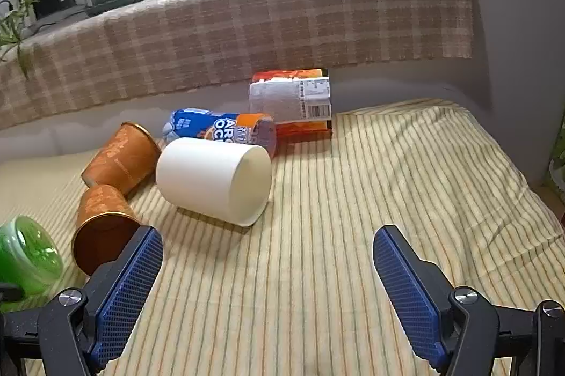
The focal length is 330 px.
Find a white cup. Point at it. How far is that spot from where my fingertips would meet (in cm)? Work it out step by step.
Where the fingertips would meet: pixel (271, 232), depth ≈ 12.9 cm
White cup: pixel (222, 181), depth ≈ 26.9 cm
Ahead = object depth − fingertip depth = 26.9 − 12.9 = 14.0 cm
Right of the fingertips ≈ -3.9 cm
Down from the fingertips ≈ -0.4 cm
Total distance = √(ahead² + right² + down²) = √(14.0² + (-3.9)² + (-0.4)²) = 14.5 cm
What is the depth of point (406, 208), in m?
0.280
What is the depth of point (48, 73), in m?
0.434
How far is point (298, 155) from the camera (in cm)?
38.4
